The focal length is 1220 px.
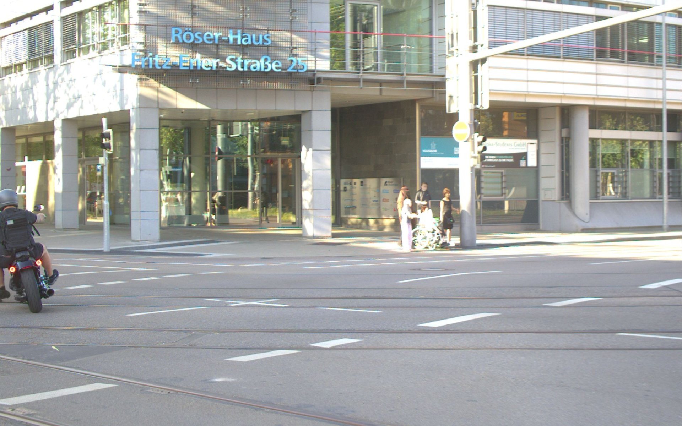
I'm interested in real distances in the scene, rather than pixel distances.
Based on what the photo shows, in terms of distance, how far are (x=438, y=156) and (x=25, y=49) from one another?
51.9ft

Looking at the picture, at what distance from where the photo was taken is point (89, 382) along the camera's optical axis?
9.28 meters

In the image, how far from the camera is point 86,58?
40.0 metres

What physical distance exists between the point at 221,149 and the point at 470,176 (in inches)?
332

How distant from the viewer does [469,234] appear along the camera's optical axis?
38.0 metres

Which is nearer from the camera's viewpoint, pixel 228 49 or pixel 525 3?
pixel 228 49

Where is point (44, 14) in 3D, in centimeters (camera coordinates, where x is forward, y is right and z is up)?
(4319, -1044, 686)

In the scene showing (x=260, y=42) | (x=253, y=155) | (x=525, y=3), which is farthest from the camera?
(x=253, y=155)

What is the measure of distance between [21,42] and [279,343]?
3578 cm

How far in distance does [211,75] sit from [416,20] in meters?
8.15

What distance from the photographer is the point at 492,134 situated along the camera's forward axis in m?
41.0

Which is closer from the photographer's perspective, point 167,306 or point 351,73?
point 167,306

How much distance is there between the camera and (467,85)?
36.2 meters

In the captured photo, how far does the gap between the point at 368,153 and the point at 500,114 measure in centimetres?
478

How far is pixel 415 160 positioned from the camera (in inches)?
1587

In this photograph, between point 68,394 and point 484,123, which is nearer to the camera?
point 68,394

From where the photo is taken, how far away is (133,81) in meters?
36.4

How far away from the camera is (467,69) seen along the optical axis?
36.4m

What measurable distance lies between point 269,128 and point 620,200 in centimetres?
1256

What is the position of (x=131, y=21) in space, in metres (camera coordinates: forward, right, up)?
(34.07, -5.80, 5.20)

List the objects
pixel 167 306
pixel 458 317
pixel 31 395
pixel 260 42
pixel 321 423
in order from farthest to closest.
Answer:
pixel 260 42, pixel 167 306, pixel 458 317, pixel 31 395, pixel 321 423

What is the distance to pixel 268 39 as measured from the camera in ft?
120

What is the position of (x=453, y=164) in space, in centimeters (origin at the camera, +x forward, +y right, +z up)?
(4028, 379, 145)
